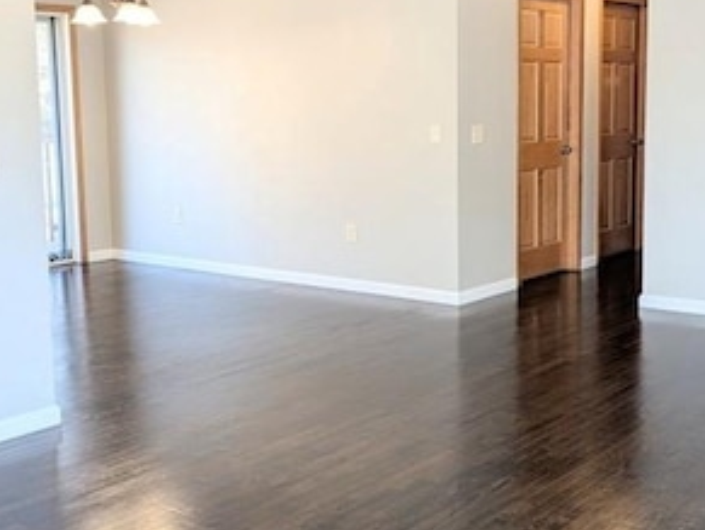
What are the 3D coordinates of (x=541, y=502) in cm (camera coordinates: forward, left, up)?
(351, -64, -81)

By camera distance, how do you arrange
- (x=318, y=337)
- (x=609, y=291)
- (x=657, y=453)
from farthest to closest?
(x=609, y=291), (x=318, y=337), (x=657, y=453)

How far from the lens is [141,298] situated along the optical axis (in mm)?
7346

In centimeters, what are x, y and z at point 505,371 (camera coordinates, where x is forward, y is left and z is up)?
(518, -77, -53)

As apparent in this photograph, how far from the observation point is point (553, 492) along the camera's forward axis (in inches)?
141

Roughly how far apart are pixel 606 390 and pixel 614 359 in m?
0.59

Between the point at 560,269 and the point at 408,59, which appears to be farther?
the point at 560,269

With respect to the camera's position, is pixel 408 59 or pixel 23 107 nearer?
pixel 23 107

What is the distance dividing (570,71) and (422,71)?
5.19 feet

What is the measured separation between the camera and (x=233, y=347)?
231 inches

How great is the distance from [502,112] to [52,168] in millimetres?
4003

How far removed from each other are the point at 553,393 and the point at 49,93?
5.70 metres

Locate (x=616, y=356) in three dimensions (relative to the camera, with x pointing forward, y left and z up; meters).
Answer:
(5.38, -1.39, -0.49)

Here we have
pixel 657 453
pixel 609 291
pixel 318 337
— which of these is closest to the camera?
pixel 657 453

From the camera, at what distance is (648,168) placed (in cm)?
645

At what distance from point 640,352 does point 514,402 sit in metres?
1.16

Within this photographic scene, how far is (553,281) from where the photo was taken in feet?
24.9

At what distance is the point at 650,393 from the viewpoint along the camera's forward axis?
15.5ft

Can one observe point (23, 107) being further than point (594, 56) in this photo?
No

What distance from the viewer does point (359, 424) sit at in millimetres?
4417

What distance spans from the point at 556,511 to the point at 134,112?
6.24m

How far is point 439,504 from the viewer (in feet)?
11.6

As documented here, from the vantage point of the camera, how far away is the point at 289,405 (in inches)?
187
